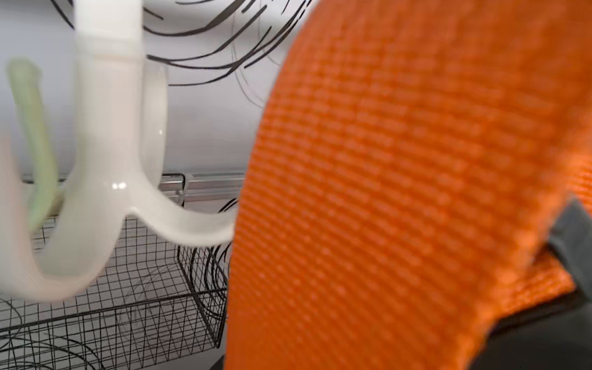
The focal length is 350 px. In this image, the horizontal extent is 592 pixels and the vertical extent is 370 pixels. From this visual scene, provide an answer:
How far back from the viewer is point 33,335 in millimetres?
449

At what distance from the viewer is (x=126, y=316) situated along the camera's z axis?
0.527m

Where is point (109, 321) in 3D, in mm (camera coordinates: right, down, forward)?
(-302, 207, 515)

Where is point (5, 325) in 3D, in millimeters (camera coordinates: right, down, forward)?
(-404, 182, 419)

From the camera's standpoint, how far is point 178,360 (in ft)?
2.070

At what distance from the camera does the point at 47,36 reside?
317 millimetres

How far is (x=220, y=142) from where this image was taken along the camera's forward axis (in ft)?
1.570

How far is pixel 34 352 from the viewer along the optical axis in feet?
1.509

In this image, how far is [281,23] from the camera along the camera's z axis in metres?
0.450

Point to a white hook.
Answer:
(107, 122)

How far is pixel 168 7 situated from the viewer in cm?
36.9
